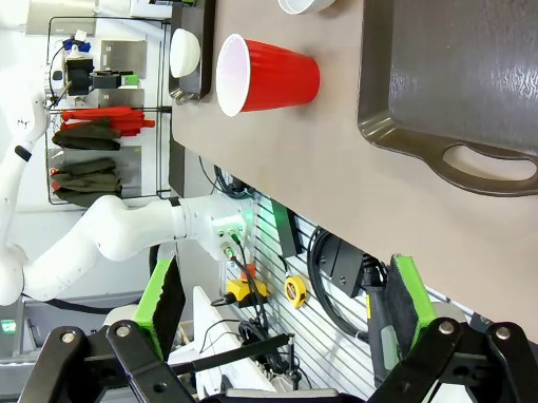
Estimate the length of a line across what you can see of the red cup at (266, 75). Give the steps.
Physical size ~ 13.1 cm
Endpoints: (216, 75), (319, 75)
Size in pixels = 319 - 216 = 103 px
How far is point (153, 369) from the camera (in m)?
0.077
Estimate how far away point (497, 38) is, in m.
0.254
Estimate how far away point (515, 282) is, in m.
0.250
